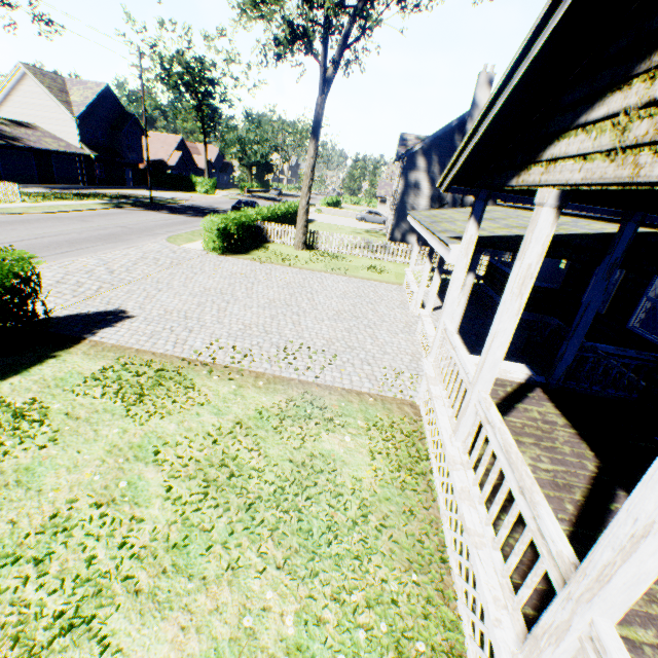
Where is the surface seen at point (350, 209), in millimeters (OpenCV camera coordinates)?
(4062, -23084, 63406)

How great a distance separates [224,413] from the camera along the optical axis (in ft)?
20.6

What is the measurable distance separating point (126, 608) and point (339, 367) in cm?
587

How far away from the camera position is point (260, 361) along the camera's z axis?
8.19m

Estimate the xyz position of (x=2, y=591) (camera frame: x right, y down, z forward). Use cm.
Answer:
(-334, 268, 336)

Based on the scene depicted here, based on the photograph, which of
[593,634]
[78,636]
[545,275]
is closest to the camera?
[593,634]

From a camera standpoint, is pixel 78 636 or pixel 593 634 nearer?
pixel 593 634

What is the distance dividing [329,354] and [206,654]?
254 inches

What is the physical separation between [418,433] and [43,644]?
5697 millimetres

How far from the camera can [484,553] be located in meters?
3.32

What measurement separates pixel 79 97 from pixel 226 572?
173 ft

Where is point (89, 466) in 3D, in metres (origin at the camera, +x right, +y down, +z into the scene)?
(-3.53, 2.03, 4.86)

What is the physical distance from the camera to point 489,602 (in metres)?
2.91

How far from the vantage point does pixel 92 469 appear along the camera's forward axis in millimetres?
4820

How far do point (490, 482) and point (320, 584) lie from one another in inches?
90.5

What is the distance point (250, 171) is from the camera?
69.6m

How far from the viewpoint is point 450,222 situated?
33.0 feet

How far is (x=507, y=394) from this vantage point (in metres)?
6.38

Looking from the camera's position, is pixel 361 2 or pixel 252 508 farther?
pixel 361 2

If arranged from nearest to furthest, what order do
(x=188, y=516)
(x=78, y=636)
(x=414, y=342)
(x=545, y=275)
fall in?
(x=78, y=636) < (x=188, y=516) < (x=414, y=342) < (x=545, y=275)

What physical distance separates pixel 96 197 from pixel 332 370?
3380 cm

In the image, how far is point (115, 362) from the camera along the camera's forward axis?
7293 mm

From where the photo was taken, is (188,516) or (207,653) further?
(188,516)
